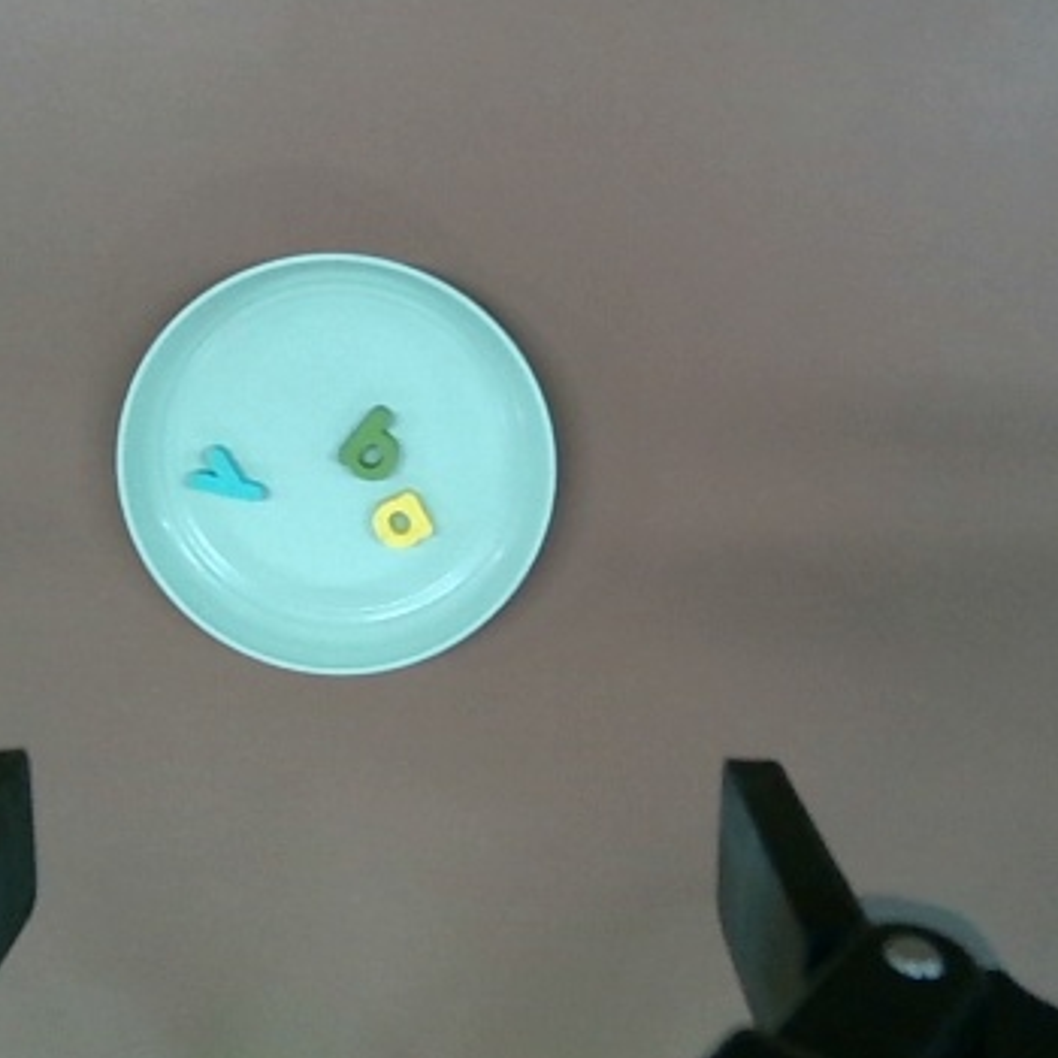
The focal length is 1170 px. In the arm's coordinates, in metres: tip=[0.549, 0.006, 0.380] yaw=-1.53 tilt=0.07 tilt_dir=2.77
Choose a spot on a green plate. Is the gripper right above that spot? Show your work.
Green plate: pixel (457, 370)
Where the gripper would land: (454, 342)
Gap right in the image: about 0.001 m
Gap up in the image: about -0.013 m
Image right, in the arm's axes = (cos(yaw), sin(yaw)) = (cos(-1.53), sin(-1.53)) = (0.041, -0.999)
Image up, in the arm's axes = (-sin(yaw), cos(yaw)) = (0.999, 0.041)
Move = gap right * image right + gap up * image up = 0.001 * (0.041, -0.999) + (-0.013) * (0.999, 0.041) = (-0.013, -0.002) m
Target = tip + move = (0.549, 0.006) + (-0.013, -0.002) = (0.536, 0.004) m
Distance to move = sqrt((-0.013)^2 + (-0.002)^2) = 0.013 m
Lined up (within 0.02 m)? 0.013 < 0.02, so yes
